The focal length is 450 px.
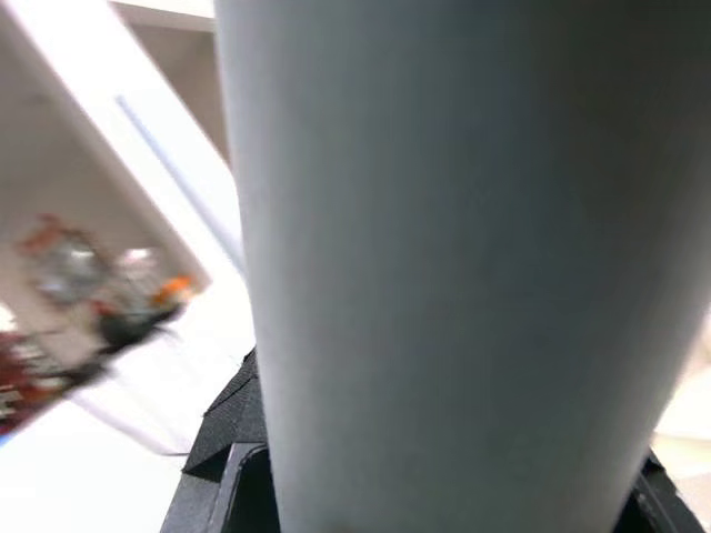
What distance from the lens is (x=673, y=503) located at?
0.06 m

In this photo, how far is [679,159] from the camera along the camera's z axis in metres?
0.04

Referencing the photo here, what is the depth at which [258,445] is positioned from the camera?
0.07 m

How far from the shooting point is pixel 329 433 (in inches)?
2.19

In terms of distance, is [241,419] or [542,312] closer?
[542,312]

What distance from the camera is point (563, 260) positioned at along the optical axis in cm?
4.4

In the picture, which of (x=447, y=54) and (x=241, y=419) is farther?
(x=241, y=419)

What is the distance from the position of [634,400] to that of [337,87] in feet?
0.16

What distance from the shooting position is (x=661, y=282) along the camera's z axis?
0.05 m

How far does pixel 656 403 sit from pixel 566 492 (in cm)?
1.5

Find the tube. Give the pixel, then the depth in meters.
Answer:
(443, 254), 0.044 meters

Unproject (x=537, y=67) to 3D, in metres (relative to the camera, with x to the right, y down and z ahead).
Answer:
(0.016, -0.018, 0.040)

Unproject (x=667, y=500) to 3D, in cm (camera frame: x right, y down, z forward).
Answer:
(4.1, 3.1, 6.0)

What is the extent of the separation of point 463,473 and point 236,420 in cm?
3.5

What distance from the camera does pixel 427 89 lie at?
42 millimetres

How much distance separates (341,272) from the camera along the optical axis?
1.89 inches
